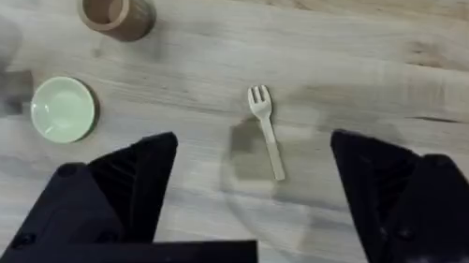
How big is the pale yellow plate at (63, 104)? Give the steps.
Physical size ≈ 7.9 cm
Opposite edges: (63, 77), (63, 142)
Size in the image = 142 - 77 = 65 px
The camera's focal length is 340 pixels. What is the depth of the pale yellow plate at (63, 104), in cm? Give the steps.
Distance from the camera = focal length · physical size / size in the image = 340 · 7.9 / 65 = 41.3 cm
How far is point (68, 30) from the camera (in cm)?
41.8
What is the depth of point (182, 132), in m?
0.409
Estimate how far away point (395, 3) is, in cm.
38.9
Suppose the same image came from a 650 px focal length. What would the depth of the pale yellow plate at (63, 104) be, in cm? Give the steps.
Distance from the camera = focal length · physical size / size in the image = 650 · 7.9 / 65 = 79.0 cm
